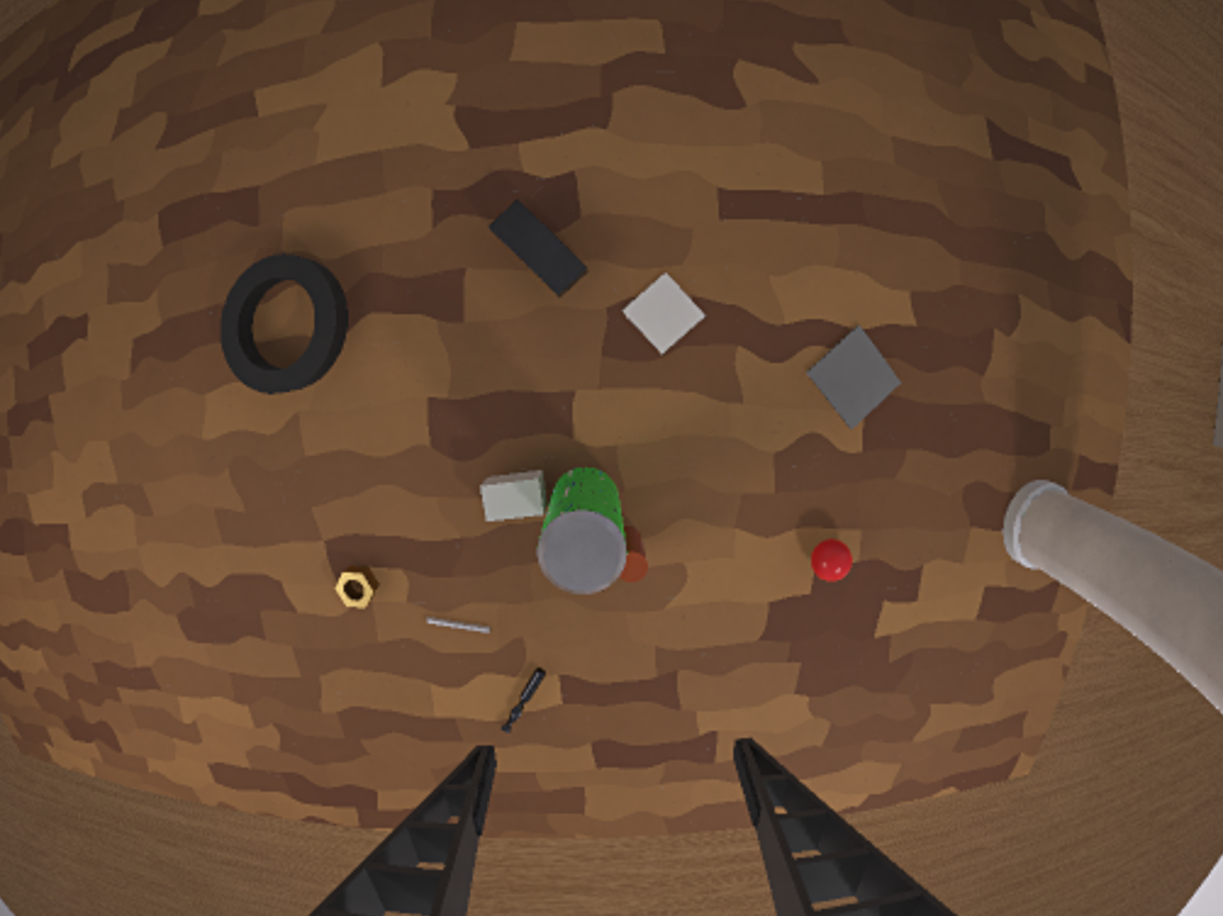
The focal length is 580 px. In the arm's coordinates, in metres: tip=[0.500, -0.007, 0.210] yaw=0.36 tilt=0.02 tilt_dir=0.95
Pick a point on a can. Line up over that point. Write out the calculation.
Can: pixel (583, 532)
Going straight down, the gripper lands at: (604, 548)
Error right in the image ~ -0.012 m
Error up in the image ~ 0.010 m
Image right, in the arm's axes = (cos(yaw), sin(yaw)) = (cos(0.36), sin(0.36)) = (0.936, 0.352)
Image up, in the arm's axes = (-sin(yaw), cos(yaw)) = (-0.352, 0.936)
Move = error right * image right + error up * image up = -0.012 * (0.936, 0.352) + 0.010 * (-0.352, 0.936) = (-0.015, 0.005) m
Goal = tip + move = (0.500, -0.007) + (-0.015, 0.005) = (0.485, -0.002) m
Length of the move = sqrt((-0.015)**2 + 0.005**2) = 0.016 m
Lined up already (within 0.02 m)? 0.016 < 0.02, so yes
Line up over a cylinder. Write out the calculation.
Cylinder: pixel (634, 556)
Going straight down, the gripper lands at: (604, 548)
Error right in the image ~ 0.022 m
Error up in the image ~ -0.033 m
Image right, in the arm's axes = (cos(yaw), sin(yaw)) = (cos(0.36), sin(0.36)) = (0.936, 0.352)
Image up, in the arm's axes = (-sin(yaw), cos(yaw)) = (-0.352, 0.936)
Move = error right * image right + error up * image up = 0.022 * (0.936, 0.352) + (-0.033) * (-0.352, 0.936) = (0.032, -0.023) m
Goal = tip + move = (0.500, -0.007) + (0.032, -0.023) = (0.532, -0.030) m
Length of the move = sqrt(0.032**2 + (-0.023)**2) = 0.039 m
Lined up already (within 0.02 m)? 0.039 >= 0.02, so no
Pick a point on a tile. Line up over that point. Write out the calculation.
Tile: pixel (663, 313)
Going straight down, the gripper lands at: (604, 548)
Error right in the image ~ 0.049 m
Error up in the image ~ 0.142 m
Image right, in the arm's axes = (cos(yaw), sin(yaw)) = (cos(0.36), sin(0.36)) = (0.936, 0.352)
Image up, in the arm's axes = (-sin(yaw), cos(yaw)) = (-0.352, 0.936)
Move = error right * image right + error up * image up = 0.049 * (0.936, 0.352) + 0.142 * (-0.352, 0.936) = (-0.004, 0.150) m
Goal = tip + move = (0.500, -0.007) + (-0.004, 0.150) = (0.496, 0.143) m
Length of the move = sqrt((-0.004)**2 + 0.150**2) = 0.150 m
Lined up already (within 0.02 m)? 0.150 >= 0.02, so no
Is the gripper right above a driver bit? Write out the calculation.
Driver bit: pixel (459, 624)
Going straight down, the gripper lands at: (604, 548)
Error right in the image ~ -0.128 m
Error up in the image ~ -0.114 m
Image right, in the arm's axes = (cos(yaw), sin(yaw)) = (cos(0.36), sin(0.36)) = (0.936, 0.352)
Image up, in the arm's axes = (-sin(yaw), cos(yaw)) = (-0.352, 0.936)
Move = error right * image right + error up * image up = -0.128 * (0.936, 0.352) + (-0.114) * (-0.352, 0.936) = (-0.080, -0.152) m
Goal = tip + move = (0.500, -0.007) + (-0.080, -0.152) = (0.420, -0.159) m
Length of the move = sqrt((-0.080)**2 + (-0.152)**2) = 0.172 m
Lined up (within 0.02 m)? 0.172 >= 0.02, so no
